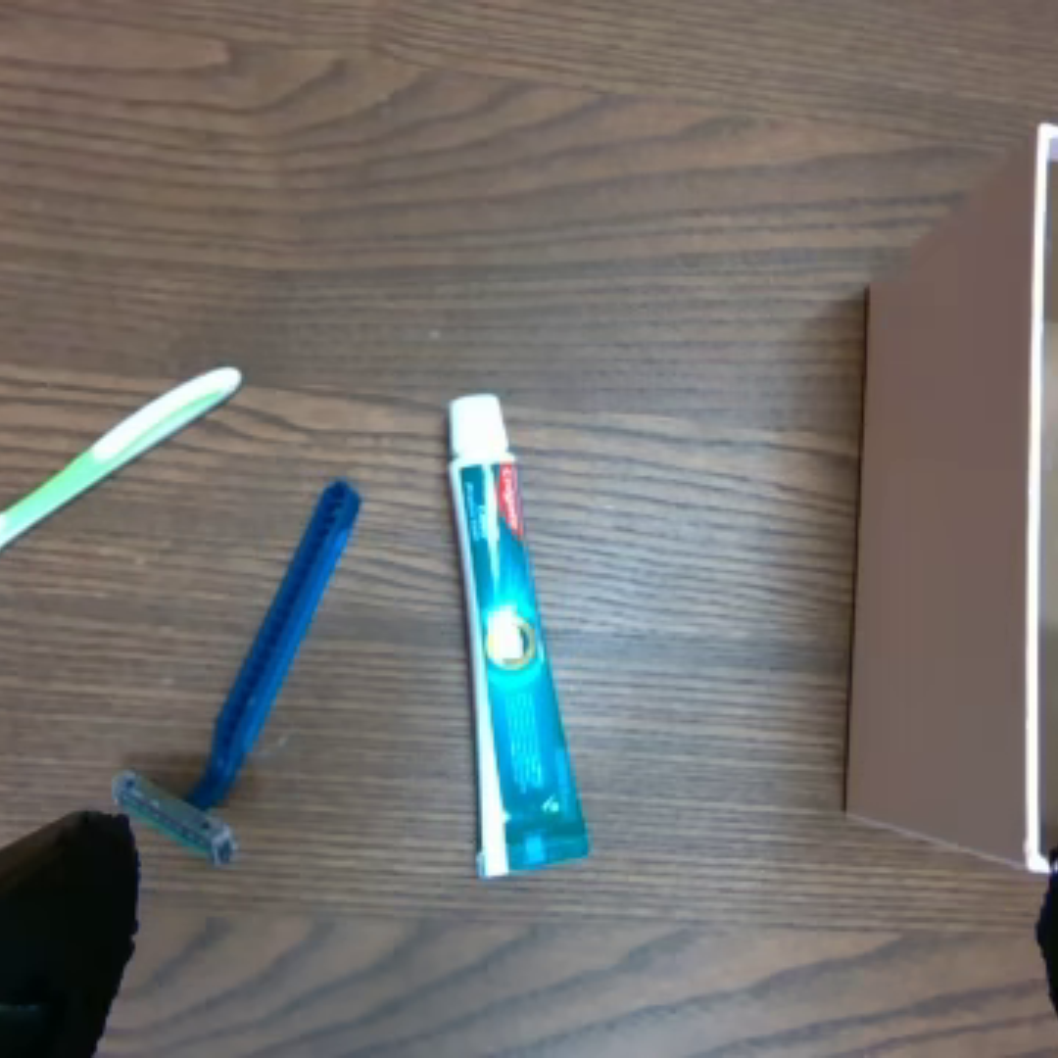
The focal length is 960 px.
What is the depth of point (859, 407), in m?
0.334
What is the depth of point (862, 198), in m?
0.349
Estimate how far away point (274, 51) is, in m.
0.327
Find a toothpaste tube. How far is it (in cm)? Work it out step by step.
Position in the image: (533, 833)
Opposite edges: (502, 414), (533, 868)
Size in pixels = √((533 - 502)² + (868 - 414)²) = 455 px
Physical size ≈ 13.8 cm
Distance = focal length · physical size / size in pixels = 960 · 13.8 / 455 = 29.1 cm
